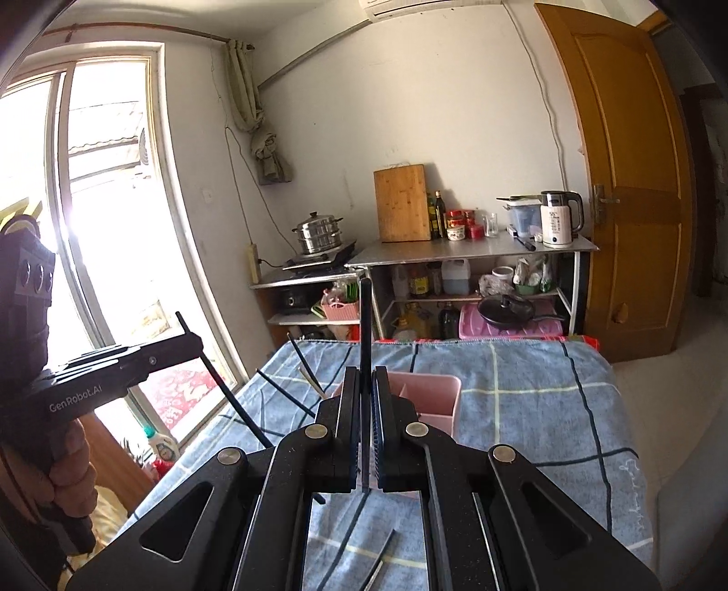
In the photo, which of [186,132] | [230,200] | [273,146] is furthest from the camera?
[273,146]

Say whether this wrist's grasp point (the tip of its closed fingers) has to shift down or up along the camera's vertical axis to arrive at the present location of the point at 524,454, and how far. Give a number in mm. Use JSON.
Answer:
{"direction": "down", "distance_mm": 173}

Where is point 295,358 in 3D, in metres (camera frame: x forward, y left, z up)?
(0.696, 0.172, -0.136)

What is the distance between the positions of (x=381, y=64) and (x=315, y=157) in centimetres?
76.6

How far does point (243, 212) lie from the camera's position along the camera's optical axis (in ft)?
5.030

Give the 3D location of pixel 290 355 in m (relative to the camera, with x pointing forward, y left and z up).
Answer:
(0.713, 0.189, -0.132)

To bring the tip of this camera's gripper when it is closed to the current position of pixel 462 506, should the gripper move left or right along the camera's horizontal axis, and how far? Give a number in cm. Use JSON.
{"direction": "right", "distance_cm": 2.2}

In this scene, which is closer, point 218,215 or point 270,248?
point 218,215

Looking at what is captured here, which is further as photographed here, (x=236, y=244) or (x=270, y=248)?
(x=270, y=248)

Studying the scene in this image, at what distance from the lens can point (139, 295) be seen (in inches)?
113.09

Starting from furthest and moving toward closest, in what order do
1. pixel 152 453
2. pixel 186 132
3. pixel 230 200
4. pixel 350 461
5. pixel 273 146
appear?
pixel 273 146 > pixel 230 200 > pixel 186 132 > pixel 152 453 > pixel 350 461

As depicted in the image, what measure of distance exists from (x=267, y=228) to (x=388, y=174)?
33.24 inches

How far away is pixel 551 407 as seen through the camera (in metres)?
0.359

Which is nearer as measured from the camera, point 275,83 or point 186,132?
point 186,132

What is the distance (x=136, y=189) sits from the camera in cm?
218.0

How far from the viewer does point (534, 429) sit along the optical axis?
33.4 cm

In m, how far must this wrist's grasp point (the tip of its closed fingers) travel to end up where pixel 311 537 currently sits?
0.302

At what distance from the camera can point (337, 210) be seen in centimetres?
175.6

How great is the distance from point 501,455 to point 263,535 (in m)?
0.066

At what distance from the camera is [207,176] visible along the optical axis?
127.9 centimetres

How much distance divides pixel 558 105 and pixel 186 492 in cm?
187.7

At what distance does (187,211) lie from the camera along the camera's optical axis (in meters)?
1.203

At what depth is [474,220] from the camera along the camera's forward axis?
4.762ft

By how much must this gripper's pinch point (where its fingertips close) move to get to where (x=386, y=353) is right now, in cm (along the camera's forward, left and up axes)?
(49.5, -5.5, -7.3)

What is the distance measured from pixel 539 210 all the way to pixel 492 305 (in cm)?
54.4

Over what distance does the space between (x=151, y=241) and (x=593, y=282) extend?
383.3cm

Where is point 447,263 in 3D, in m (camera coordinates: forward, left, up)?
(1.509, -0.481, 0.233)
